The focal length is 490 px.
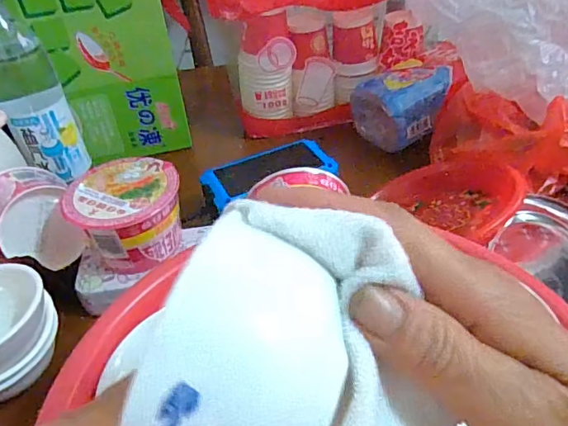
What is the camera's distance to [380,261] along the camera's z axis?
147mm

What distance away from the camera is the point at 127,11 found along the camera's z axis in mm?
535

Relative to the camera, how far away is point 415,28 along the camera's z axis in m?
0.61

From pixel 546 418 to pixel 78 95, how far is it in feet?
1.90

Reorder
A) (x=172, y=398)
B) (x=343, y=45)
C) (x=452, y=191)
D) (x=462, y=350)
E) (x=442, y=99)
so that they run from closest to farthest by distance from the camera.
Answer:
(x=172, y=398) → (x=462, y=350) → (x=452, y=191) → (x=442, y=99) → (x=343, y=45)

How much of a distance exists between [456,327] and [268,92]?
0.51 meters

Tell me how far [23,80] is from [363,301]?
18.92 inches

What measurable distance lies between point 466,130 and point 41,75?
444mm

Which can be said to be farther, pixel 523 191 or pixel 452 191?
pixel 452 191

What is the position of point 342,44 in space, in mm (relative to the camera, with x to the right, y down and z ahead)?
(77, -221, 639)

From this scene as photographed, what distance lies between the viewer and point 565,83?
438mm

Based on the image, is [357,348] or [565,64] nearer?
[357,348]

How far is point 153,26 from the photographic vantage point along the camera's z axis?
556 mm

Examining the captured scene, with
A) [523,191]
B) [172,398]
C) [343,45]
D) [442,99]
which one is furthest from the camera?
[343,45]

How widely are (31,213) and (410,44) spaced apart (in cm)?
48.3

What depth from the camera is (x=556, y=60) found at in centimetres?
43.4

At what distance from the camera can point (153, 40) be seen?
56.2cm

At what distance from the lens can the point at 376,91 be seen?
0.57 meters

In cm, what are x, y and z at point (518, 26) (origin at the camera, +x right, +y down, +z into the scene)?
(21.0, -16.7, 43.4)

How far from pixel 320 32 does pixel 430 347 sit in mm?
561

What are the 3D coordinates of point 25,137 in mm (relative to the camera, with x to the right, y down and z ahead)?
(-267, -78, 501)

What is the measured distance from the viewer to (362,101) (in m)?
0.59
